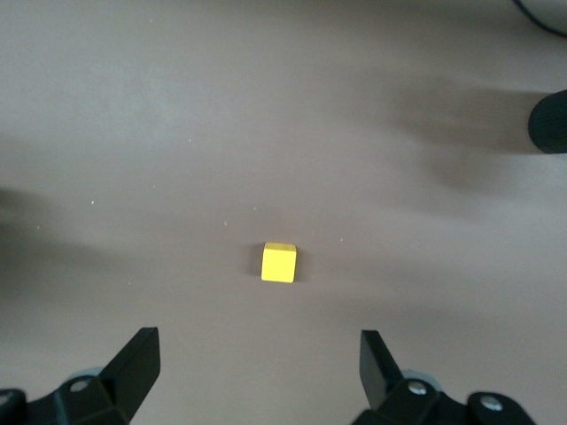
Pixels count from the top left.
**How far am I from the block seen at (277, 263), measured at the fingertips in cm? Leave out the unit.**
36.1

